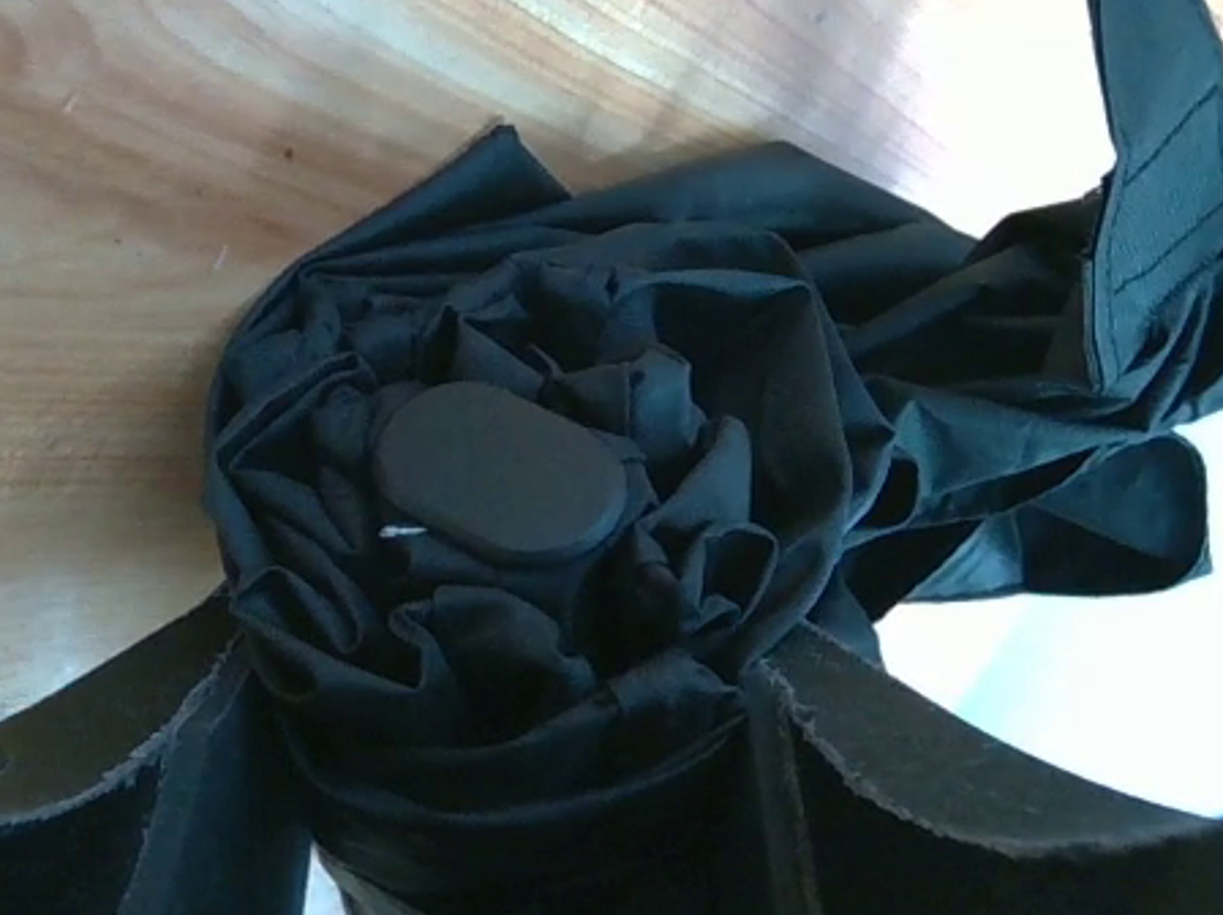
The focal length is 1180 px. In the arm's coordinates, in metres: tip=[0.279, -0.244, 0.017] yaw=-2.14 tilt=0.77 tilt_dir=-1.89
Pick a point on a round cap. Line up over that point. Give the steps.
Round cap: pixel (502, 472)
Going straight down, the gripper lands at: (412, 466)
Offset right in the picture: about -0.016 m, ignoring height (the point only appears right of the landing spot because of the viewpoint)
Offset up in the picture: about 0.034 m
Picture right, in the arm's axes = (cos(yaw), sin(yaw)) = (cos(-2.14), sin(-2.14)) = (-0.539, -0.842)
Picture up, in the arm's axes = (-sin(yaw), cos(yaw)) = (0.842, -0.539)
Move = offset right * picture right + offset up * picture up = -0.016 * (-0.539, -0.842) + 0.034 * (0.842, -0.539) = (0.037, -0.005) m
New position = tip + move = (0.279, -0.244) + (0.037, -0.005) = (0.316, -0.249) m
Distance to move = sqrt(0.037^2 + (-0.005)^2) = 0.037 m
Lined up to begin with (within 0.02 m)? 0.037 >= 0.02, so no
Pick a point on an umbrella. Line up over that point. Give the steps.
Umbrella: pixel (557, 358)
Going straight down, the gripper lands at: (412, 466)
Offset right in the picture: about 0.004 m
Offset up in the picture: about 0.030 m
Picture right, in the arm's axes = (cos(yaw), sin(yaw)) = (cos(-2.14), sin(-2.14)) = (-0.539, -0.842)
Picture up, in the arm's axes = (-sin(yaw), cos(yaw)) = (0.842, -0.539)
Move = offset right * picture right + offset up * picture up = 0.004 * (-0.539, -0.842) + 0.030 * (0.842, -0.539) = (0.023, -0.020) m
New position = tip + move = (0.279, -0.244) + (0.023, -0.020) = (0.302, -0.264) m
Distance to move = sqrt(0.023^2 + (-0.020)^2) = 0.030 m
Lined up to begin with (within 0.02 m)? 0.030 >= 0.02, so no
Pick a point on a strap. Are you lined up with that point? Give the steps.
Strap: pixel (1156, 31)
Going straight down, the gripper lands at: (412, 466)
Offset right in the picture: about 0.087 m
Offset up in the picture: about 0.052 m
Picture right, in the arm's axes = (cos(yaw), sin(yaw)) = (cos(-2.14), sin(-2.14)) = (-0.539, -0.842)
Picture up, in the arm's axes = (-sin(yaw), cos(yaw)) = (0.842, -0.539)
Move = offset right * picture right + offset up * picture up = 0.087 * (-0.539, -0.842) + 0.052 * (0.842, -0.539) = (-0.003, -0.101) m
New position = tip + move = (0.279, -0.244) + (-0.003, -0.101) = (0.276, -0.345) m
Distance to move = sqrt((-0.003)^2 + (-0.101)^2) = 0.101 m
Lined up (within 0.02 m)? 0.101 >= 0.02, so no
